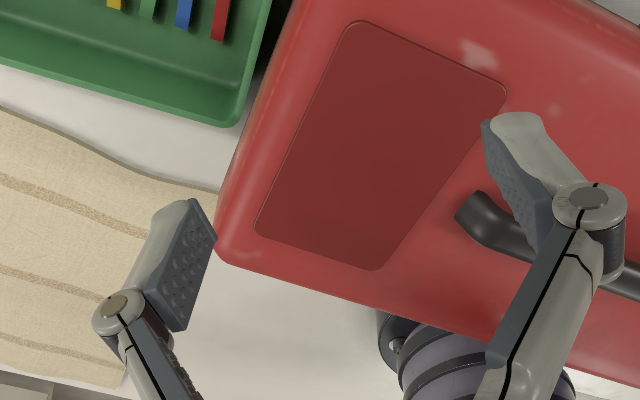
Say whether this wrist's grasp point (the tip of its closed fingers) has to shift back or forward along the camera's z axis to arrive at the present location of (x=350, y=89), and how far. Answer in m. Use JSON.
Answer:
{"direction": "forward", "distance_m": 0.086}

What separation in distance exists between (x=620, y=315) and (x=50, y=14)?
17.97 inches

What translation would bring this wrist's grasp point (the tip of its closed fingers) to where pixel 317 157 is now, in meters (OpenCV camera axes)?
(-0.006, -0.019, 0.109)

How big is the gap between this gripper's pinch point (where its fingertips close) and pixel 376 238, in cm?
14.5

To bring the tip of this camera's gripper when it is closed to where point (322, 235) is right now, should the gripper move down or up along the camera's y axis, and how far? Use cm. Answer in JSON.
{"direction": "down", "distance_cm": 2.1}

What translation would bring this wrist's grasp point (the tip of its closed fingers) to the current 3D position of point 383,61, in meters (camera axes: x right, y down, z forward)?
(0.022, -0.058, 0.078)

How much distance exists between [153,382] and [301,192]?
0.558 ft

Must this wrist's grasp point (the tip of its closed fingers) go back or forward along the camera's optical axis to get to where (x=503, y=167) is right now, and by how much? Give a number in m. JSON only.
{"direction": "back", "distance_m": 0.019}

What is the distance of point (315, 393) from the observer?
2.311 feet

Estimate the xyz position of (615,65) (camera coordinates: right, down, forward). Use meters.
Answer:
(0.127, -0.058, 0.210)

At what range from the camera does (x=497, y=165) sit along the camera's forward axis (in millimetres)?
115

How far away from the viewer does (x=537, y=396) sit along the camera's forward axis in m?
0.068

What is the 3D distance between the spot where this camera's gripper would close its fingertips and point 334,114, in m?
0.101

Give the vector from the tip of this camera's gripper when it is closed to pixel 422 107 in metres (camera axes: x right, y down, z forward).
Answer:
(0.041, -0.040, 0.091)

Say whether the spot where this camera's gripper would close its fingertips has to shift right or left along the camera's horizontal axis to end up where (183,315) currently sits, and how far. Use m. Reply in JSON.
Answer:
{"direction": "left", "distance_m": 0.037}

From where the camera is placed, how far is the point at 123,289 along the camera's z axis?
111 millimetres

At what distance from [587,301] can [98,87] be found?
0.349 m

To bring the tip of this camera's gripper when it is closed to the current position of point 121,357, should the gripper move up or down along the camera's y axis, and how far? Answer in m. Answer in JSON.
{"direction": "down", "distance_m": 0.034}

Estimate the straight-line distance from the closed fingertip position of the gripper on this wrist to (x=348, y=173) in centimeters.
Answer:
11.5

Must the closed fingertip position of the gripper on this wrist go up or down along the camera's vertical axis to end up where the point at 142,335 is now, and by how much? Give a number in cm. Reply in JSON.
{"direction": "down", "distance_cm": 2.8}
